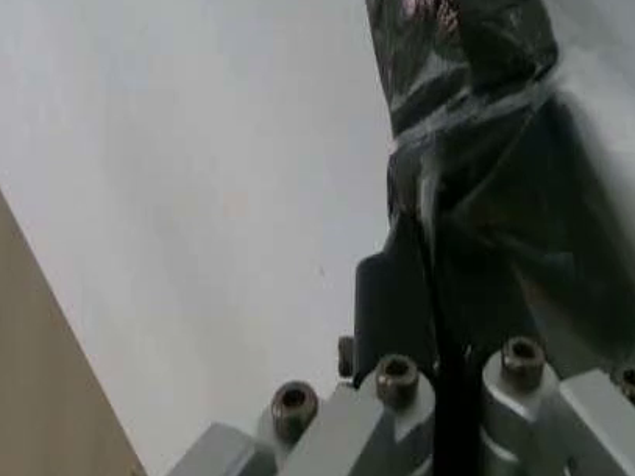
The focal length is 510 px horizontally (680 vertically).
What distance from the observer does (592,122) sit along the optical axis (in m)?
0.11

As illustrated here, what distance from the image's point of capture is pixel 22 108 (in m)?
0.56

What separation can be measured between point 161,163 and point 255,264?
0.327 feet

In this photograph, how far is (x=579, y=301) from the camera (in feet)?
0.38

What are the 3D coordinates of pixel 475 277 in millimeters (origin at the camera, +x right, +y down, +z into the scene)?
(35, 6, 110)

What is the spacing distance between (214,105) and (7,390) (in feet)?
5.92

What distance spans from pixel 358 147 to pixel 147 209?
0.820ft

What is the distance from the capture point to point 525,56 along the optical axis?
11.2 centimetres

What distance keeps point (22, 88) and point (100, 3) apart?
246 mm

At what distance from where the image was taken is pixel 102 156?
0.44 m

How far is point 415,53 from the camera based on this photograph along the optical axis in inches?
5.00

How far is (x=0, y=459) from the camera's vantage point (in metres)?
1.75

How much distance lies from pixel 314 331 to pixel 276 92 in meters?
0.10

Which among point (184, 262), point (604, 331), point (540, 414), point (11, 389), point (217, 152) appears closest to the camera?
point (540, 414)

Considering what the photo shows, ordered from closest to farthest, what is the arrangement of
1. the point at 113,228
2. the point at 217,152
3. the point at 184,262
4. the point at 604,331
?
the point at 604,331
the point at 217,152
the point at 184,262
the point at 113,228

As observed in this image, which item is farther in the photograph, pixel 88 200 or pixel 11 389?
pixel 11 389

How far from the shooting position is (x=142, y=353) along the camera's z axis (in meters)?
0.56

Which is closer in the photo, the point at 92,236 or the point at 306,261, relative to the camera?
the point at 306,261

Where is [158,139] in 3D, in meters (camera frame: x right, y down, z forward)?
(-0.104, -0.049, 0.347)

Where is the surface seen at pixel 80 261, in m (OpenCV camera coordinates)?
(-0.276, 0.020, 0.623)

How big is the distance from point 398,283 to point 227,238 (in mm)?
223

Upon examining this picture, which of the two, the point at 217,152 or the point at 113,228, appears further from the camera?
the point at 113,228

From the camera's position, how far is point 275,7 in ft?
0.70
